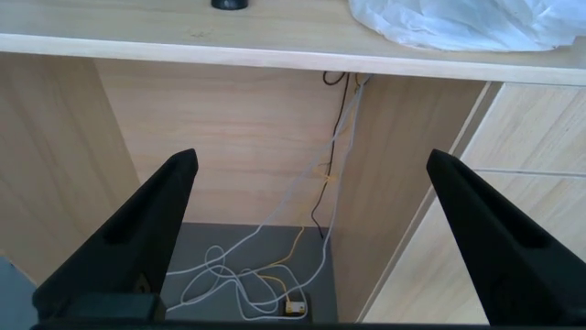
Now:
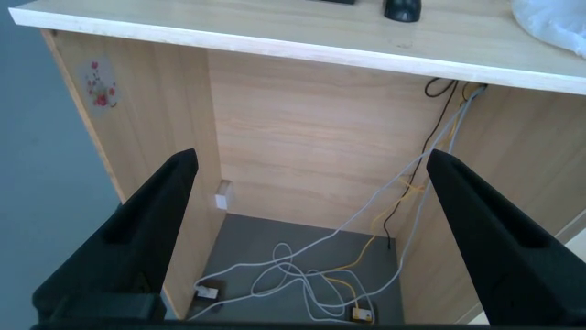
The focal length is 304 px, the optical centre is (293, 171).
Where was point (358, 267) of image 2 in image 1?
[291, 260]
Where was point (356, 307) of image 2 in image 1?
[288, 301]
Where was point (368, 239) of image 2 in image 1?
[298, 231]
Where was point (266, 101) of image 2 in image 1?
[167, 102]
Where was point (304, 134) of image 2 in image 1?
[214, 133]
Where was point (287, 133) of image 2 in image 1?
[197, 133]
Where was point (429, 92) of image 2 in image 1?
[328, 79]
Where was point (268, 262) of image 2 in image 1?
[198, 267]
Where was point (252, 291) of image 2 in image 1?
[182, 300]
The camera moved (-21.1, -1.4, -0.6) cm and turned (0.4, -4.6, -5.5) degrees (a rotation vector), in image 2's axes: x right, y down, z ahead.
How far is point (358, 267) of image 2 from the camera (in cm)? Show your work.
Same point in image 1: (291, 260)
Lens distortion: small
Corrected for the turn = (291, 260) rotated by (-0.4, 4.6, 5.5) degrees = (307, 263)
Parallax in x = 307 - 358 = -51 px
Pixels from centre = 307 - 293 = 14 px
Depth = (focal length × move right - pixels from centre × move ahead) / parallax = (304 × (-21.1) - 14 × (-0.6)) / (-51) = (-6414.4 - (-8.4)) / (-51) = -6406 / (-51) = 125.6 cm
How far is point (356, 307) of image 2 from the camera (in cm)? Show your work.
Same point in image 1: (288, 301)
Lens distortion: small
Corrected for the turn = (288, 301) rotated by (-0.4, 4.6, 5.5) degrees = (300, 304)
Parallax in x = 300 - 356 = -56 px
Pixels from centre = 300 - 293 = 7 px
Depth = (focal length × move right - pixels from centre × move ahead) / parallax = (304 × (-21.1) - 7 × (-0.6)) / (-56) = (-6414.4 - (-4.2)) / (-56) = -6410.2 / (-56) = 114.5 cm
